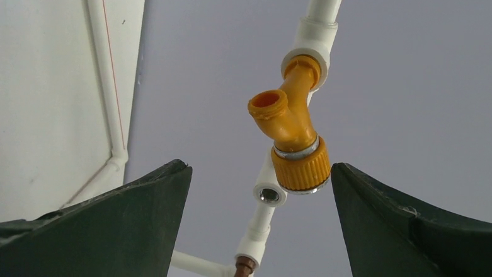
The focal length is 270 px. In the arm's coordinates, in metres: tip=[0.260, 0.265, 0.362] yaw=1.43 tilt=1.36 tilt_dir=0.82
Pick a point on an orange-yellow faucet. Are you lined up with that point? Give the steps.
Orange-yellow faucet: pixel (279, 111)
Spot straight below the gripper: left of the image
Error right in the image ≈ 0.025 m
Error up in the image ≈ 0.017 m
Image right, in the arm's axes = (cos(yaw), sin(yaw)) = (cos(1.43), sin(1.43)) = (0.140, 0.990)
Image up, in the arm's axes = (-sin(yaw), cos(yaw)) = (-0.990, 0.140)
Move = error right × image right + error up × image up = 0.025 × (0.140, 0.990) + 0.017 × (-0.990, 0.140) = (-0.013, 0.027) m
New position = tip + move = (0.260, 0.265) + (-0.013, 0.027) = (0.247, 0.292) m
Distance to move = √((-0.013)² + 0.027²) = 0.030 m
Lined up (within 0.02 m)? 0.030 ≥ 0.02, so no
